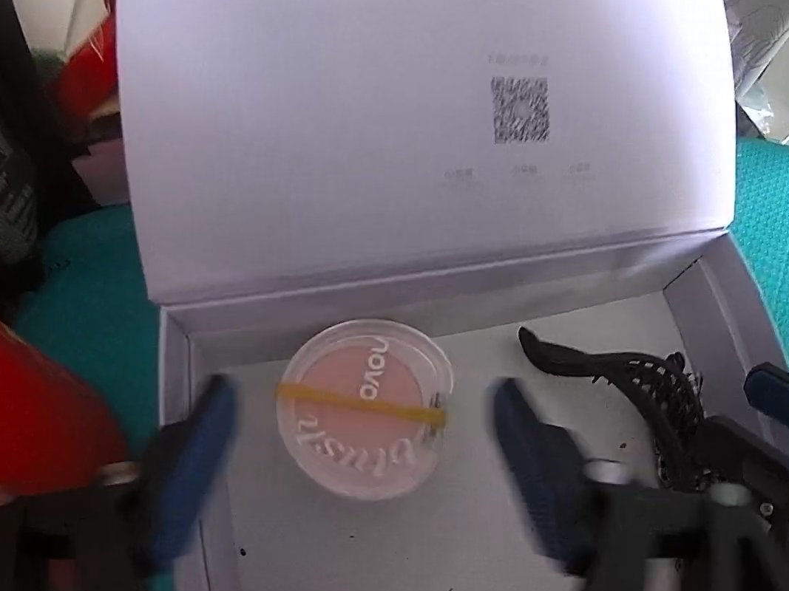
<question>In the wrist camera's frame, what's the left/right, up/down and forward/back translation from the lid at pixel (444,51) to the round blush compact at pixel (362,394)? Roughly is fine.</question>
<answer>left 2 cm; down 10 cm; forward 1 cm</answer>
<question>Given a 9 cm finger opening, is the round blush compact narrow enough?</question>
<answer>yes</answer>
